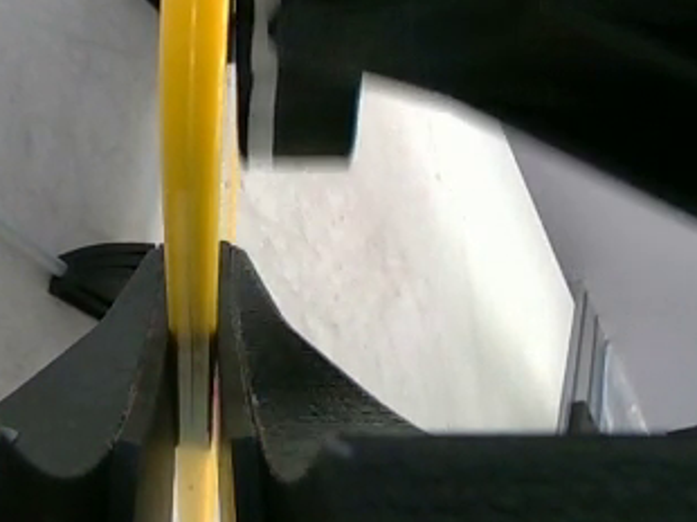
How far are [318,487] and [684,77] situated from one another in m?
0.110

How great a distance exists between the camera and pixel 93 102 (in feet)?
0.995

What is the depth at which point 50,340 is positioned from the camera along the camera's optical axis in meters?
0.256

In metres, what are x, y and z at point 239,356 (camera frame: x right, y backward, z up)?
(-0.012, -0.097, -0.010)

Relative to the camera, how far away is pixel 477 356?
0.599 m

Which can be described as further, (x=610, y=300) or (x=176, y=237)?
(x=610, y=300)

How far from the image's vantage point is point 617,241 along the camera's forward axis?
36.52 inches

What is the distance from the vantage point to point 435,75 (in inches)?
5.11

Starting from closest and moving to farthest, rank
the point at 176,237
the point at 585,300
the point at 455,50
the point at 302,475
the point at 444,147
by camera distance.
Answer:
1. the point at 302,475
2. the point at 176,237
3. the point at 455,50
4. the point at 444,147
5. the point at 585,300

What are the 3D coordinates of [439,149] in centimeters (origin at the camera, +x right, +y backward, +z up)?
(6.5, -65.7, 8.2)

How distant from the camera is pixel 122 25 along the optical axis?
331mm

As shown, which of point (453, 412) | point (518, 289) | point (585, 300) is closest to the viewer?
point (453, 412)

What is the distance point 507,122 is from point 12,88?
0.187m

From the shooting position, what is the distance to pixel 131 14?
339mm

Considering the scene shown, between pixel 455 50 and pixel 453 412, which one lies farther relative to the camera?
pixel 453 412

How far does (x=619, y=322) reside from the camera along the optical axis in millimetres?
966

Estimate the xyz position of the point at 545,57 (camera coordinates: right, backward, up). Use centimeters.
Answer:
(2.7, -12.8, 2.9)

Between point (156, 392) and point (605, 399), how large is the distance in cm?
84.6

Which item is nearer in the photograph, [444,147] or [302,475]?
[302,475]

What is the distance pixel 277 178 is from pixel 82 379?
33.1 cm

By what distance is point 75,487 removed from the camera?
0.134ft

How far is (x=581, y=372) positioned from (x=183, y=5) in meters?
0.797

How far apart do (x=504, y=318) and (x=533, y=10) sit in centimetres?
57.2
